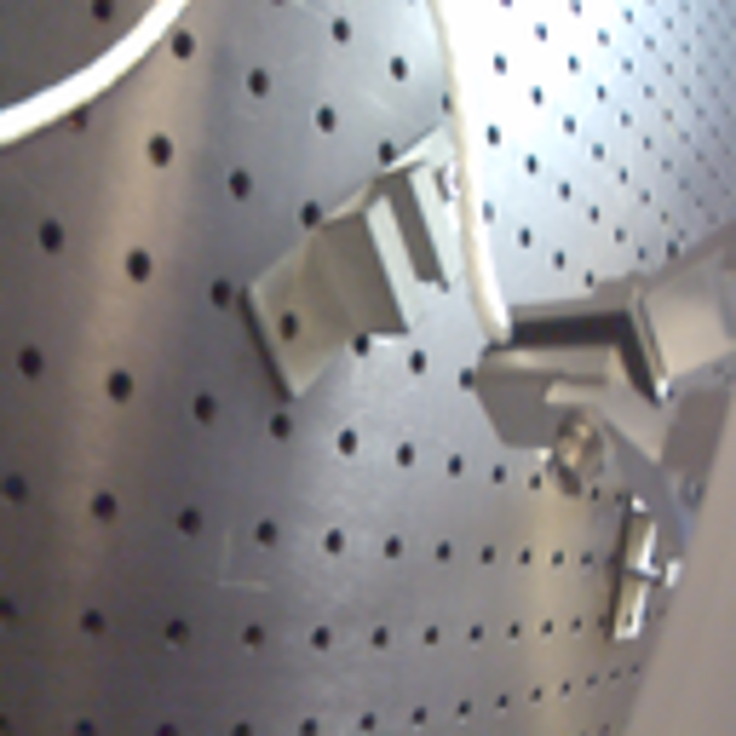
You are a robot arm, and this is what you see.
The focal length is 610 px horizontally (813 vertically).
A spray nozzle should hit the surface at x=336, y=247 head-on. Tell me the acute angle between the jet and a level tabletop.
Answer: 0 degrees
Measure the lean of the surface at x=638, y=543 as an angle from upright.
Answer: 84 degrees
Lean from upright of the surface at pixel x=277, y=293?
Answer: 86 degrees
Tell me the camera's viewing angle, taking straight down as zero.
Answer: 36 degrees
